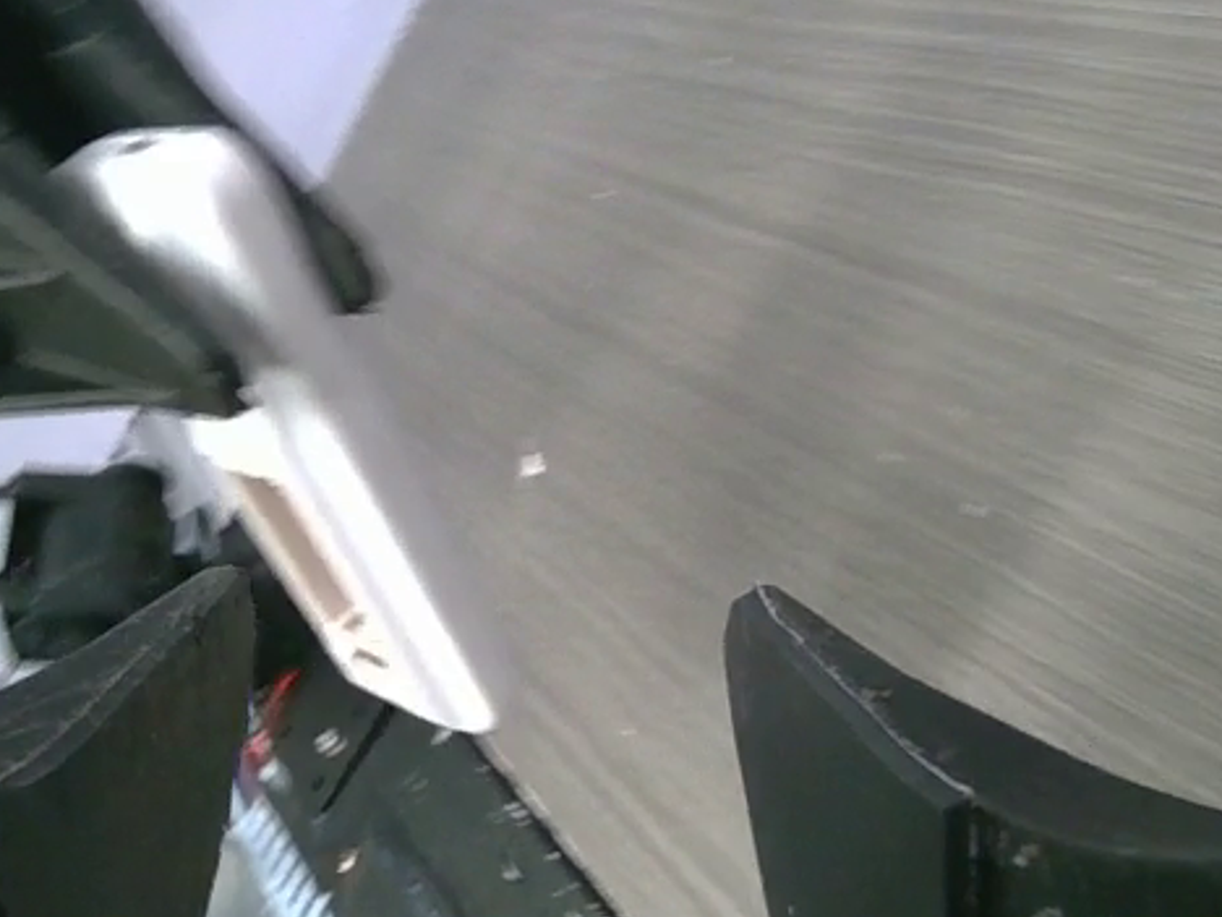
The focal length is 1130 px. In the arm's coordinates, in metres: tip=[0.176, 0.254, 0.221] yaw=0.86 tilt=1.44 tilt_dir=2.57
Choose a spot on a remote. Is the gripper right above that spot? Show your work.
Remote: at (312, 463)
Going straight down, the gripper lands at: (1103, 832)
Offset right in the image ≈ -0.042 m
Offset up in the image ≈ 0.038 m
Image right, in the arm's axes = (cos(yaw), sin(yaw)) = (cos(0.86), sin(0.86)) = (0.652, 0.758)
Image up, in the arm's axes = (-sin(yaw), cos(yaw)) = (-0.758, 0.652)
Move = offset right · image right + offset up · image up = -0.042 · (0.652, 0.758) + 0.038 · (-0.758, 0.652) = (-0.056, -0.007) m
Goal = tip + move = (0.176, 0.254) + (-0.056, -0.007) = (0.120, 0.247) m
Distance to move = √((-0.056)² + (-0.007)²) = 0.056 m
Lined up (within 0.02 m)? 0.056 ≥ 0.02, so no
